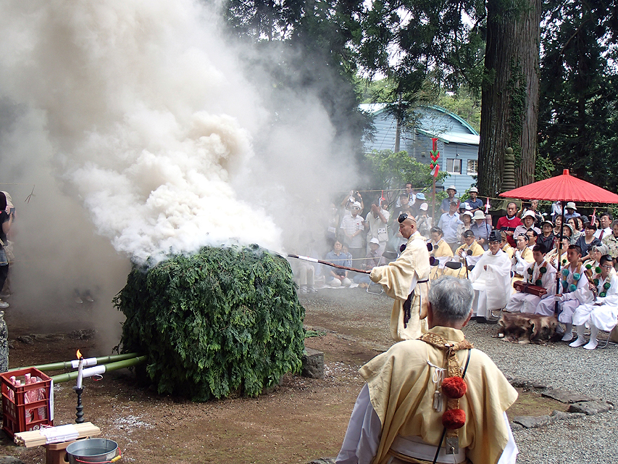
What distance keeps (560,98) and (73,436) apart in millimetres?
16991

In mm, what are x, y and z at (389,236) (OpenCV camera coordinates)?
(1900, 111, 13589)

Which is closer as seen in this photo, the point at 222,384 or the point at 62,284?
the point at 222,384

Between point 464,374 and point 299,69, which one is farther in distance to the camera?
point 299,69

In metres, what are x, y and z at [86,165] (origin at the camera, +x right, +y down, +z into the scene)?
(-2.60, -0.77, 6.74)

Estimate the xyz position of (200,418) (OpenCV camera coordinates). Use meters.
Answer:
(-0.92, 1.57, 4.86)

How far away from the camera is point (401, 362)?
2431 millimetres

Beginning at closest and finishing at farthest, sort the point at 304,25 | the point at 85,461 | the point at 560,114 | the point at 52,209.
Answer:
the point at 85,461, the point at 52,209, the point at 304,25, the point at 560,114

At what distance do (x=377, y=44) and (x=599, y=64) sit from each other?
7.55m

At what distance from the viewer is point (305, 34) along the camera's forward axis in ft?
40.4

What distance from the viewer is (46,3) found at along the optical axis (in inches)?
276

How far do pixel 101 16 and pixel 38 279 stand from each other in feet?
18.0

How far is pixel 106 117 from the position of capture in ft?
23.1

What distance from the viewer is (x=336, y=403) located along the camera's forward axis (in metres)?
5.47

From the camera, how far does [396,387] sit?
2.40m

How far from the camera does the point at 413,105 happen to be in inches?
500

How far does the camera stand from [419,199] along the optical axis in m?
13.1

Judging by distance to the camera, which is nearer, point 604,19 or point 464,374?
point 464,374

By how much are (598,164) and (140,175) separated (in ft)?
49.0

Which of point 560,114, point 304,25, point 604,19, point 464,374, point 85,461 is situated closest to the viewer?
point 464,374

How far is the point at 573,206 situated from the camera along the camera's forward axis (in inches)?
482

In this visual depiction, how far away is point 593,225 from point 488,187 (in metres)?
3.21

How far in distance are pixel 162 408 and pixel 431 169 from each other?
54.9 ft
